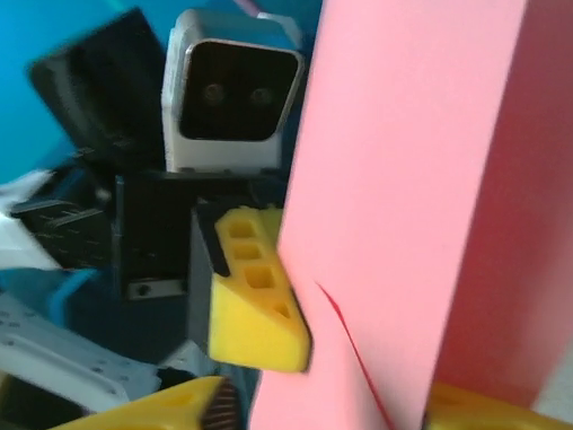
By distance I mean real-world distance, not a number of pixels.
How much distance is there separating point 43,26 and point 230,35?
1.899 ft

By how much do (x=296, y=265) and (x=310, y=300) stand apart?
0.049 feet

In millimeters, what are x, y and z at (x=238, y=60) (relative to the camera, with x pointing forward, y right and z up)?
(158, -17, 54)

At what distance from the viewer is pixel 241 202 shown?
7.12 inches

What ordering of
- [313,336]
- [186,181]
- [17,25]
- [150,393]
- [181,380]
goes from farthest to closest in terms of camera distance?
1. [17,25]
2. [181,380]
3. [150,393]
4. [186,181]
5. [313,336]

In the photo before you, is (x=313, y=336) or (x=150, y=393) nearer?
(x=313, y=336)

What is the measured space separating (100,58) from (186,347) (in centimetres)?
72.1

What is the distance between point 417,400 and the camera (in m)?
0.074

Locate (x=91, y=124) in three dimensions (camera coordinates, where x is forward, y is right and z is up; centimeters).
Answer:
(23.3, -10.0, 4.6)

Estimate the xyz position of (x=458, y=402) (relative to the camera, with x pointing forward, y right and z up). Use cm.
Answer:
(7.4, 3.0, -3.3)

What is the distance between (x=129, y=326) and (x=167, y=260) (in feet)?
2.295

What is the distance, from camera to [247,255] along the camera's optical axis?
158mm

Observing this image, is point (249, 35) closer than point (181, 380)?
Yes

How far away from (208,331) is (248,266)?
0.089 feet

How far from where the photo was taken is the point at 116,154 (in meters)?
0.242

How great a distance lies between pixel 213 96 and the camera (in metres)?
0.168

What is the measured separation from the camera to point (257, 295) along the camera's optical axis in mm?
141

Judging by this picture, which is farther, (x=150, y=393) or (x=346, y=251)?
(x=150, y=393)

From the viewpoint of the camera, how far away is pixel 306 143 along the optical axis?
136mm

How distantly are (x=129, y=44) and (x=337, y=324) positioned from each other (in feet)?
0.596

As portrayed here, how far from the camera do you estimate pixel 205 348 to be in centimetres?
15.6

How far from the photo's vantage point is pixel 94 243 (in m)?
0.283

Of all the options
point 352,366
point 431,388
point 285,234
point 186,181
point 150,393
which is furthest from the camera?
point 150,393
